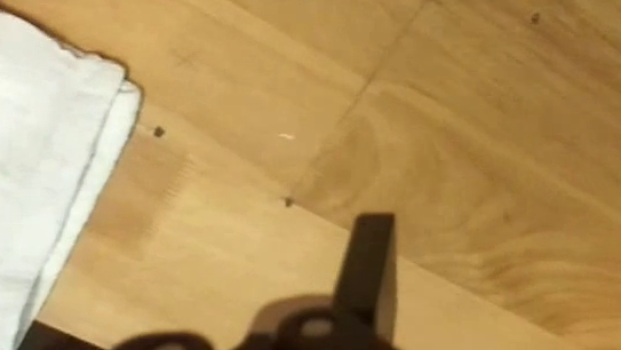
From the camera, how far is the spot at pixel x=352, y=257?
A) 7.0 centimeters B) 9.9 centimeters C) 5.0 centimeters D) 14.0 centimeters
D) 14.0 centimeters
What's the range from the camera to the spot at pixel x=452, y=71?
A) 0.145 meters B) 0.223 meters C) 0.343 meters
C) 0.343 meters
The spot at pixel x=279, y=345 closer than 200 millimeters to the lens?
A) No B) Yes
B) Yes
